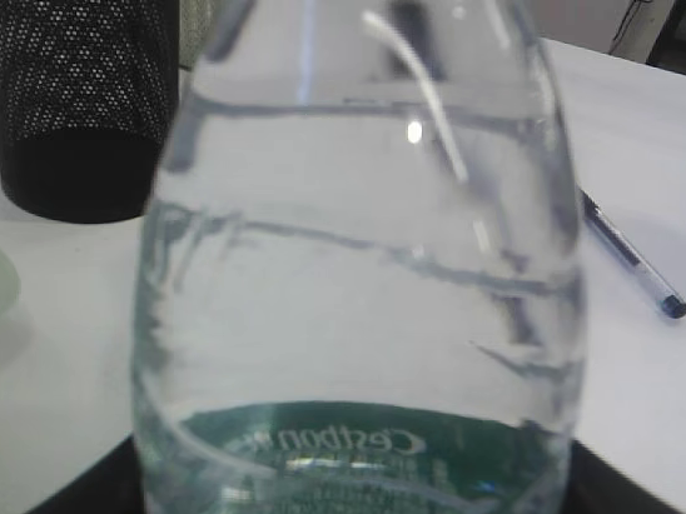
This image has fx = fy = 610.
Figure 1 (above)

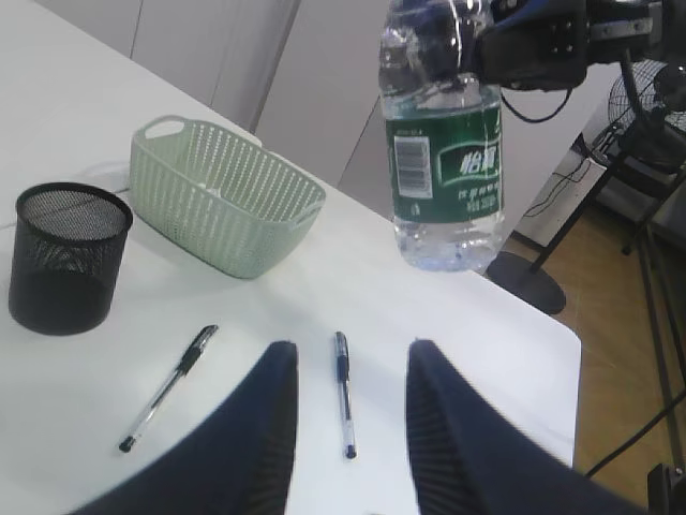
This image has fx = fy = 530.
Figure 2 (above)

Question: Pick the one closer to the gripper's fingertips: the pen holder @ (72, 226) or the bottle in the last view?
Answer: bottle

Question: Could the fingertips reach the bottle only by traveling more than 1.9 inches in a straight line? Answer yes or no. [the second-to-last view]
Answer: yes

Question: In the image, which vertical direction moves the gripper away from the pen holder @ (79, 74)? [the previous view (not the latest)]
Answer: down

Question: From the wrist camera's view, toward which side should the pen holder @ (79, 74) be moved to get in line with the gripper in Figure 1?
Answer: right

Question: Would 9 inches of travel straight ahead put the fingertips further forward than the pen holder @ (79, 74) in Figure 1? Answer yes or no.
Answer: yes

